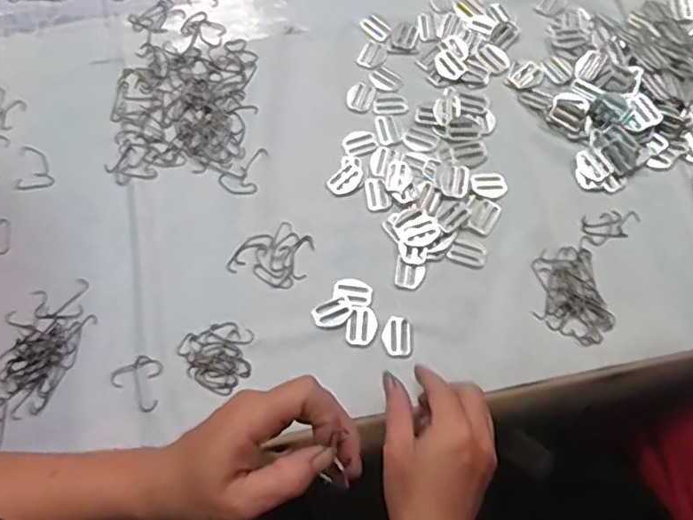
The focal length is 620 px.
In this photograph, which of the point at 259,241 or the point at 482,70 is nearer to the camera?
the point at 259,241

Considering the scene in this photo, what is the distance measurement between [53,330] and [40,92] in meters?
0.25

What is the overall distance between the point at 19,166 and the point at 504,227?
451mm

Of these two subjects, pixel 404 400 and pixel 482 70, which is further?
pixel 482 70

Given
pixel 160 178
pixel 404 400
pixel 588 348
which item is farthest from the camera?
pixel 160 178

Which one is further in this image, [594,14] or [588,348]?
[594,14]

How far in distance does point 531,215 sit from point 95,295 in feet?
1.26

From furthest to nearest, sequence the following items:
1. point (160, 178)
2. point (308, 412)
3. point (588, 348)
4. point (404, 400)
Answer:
1. point (160, 178)
2. point (588, 348)
3. point (404, 400)
4. point (308, 412)

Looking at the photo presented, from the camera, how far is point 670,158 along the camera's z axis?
56.4 cm

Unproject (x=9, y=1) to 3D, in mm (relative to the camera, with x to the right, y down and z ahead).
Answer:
(-358, -275, 654)

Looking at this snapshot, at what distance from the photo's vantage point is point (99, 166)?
57.6 centimetres

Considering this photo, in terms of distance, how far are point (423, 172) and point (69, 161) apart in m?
0.33

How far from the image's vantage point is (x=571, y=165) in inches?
22.32

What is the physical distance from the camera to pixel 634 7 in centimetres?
63.5

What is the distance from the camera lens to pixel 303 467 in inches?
13.18

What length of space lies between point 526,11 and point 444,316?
330 millimetres

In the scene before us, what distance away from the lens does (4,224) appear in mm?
557

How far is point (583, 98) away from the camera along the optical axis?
58.2 cm

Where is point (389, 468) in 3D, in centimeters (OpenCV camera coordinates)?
(2.9, 14.1, 42.1)

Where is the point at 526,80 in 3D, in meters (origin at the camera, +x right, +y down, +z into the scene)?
(0.172, -0.171, 0.599)

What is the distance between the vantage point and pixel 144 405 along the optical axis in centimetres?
49.3

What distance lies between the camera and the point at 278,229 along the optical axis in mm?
548

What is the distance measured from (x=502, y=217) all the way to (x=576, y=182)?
0.08 m
